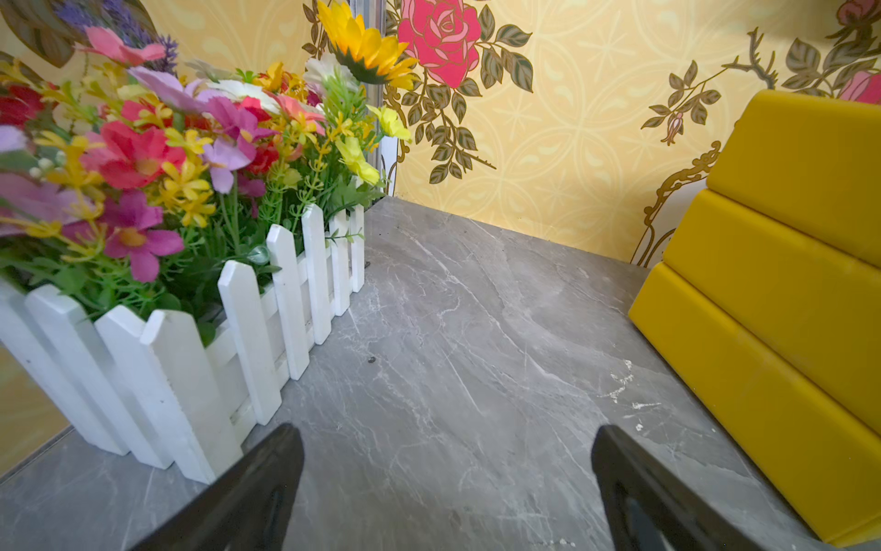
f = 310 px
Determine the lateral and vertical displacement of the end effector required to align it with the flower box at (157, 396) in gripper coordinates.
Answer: left by 5.0 in and down by 0.8 in
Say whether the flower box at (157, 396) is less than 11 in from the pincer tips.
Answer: yes
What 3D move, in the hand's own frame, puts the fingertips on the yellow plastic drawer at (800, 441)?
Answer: right by 9.5 in, down by 4.1 in and forward by 2.9 in
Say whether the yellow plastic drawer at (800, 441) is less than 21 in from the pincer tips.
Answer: yes
